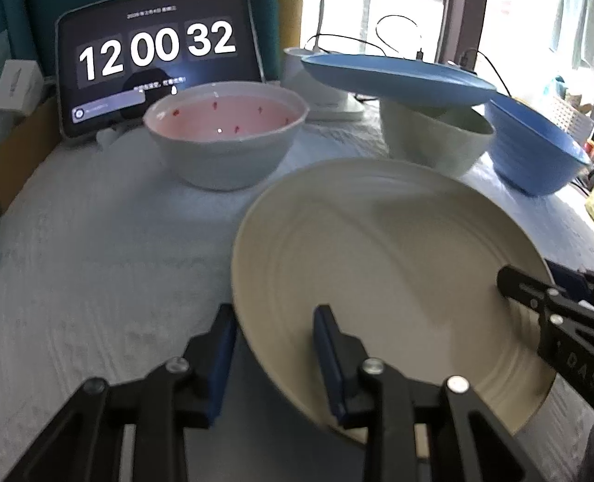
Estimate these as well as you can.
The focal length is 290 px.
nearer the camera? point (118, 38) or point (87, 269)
point (87, 269)
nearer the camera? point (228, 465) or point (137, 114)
point (228, 465)
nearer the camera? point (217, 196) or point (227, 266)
point (227, 266)
